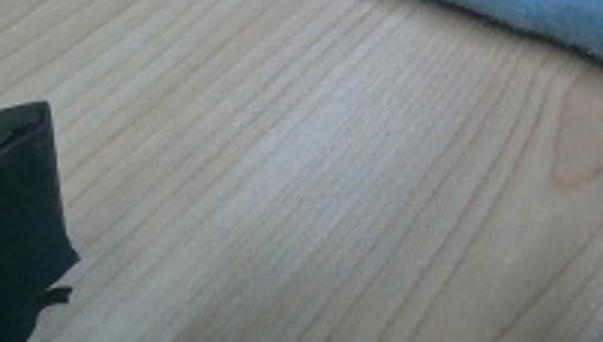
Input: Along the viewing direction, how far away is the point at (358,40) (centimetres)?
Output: ~15.2 cm.
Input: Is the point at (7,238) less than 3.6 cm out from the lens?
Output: No.
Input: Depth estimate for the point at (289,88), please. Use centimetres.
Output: ~14.5 cm.
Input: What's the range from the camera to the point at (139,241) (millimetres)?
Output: ~127 mm.
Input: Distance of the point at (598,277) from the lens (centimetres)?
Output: ~11.8 cm.
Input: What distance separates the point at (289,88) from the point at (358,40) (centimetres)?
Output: ~2.1 cm.
